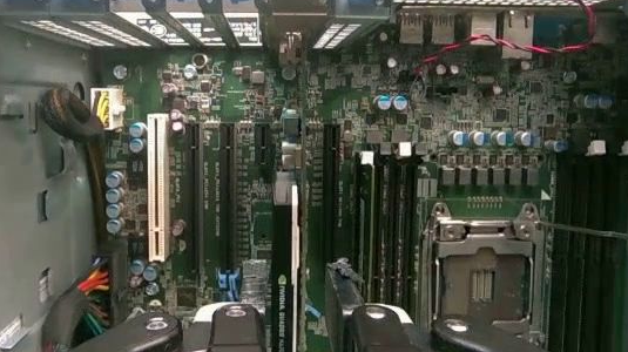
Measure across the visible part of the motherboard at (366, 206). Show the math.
True span ≈ 27.5 cm
Opposite edges: (113, 239), (560, 182)
Span in the image = sqrt((560 - 113)^2 + (239 - 182)^2) = 451 px
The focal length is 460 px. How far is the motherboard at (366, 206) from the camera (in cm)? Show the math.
Depth = focal length * true span / span in the image = 460 * 27.5 / 451 = 28.0 cm
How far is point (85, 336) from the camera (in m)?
0.248
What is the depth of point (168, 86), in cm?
26.8
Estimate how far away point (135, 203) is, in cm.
27.8
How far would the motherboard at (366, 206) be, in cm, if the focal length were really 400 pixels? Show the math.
Depth = focal length * true span / span in the image = 400 * 27.5 / 451 = 24.4 cm
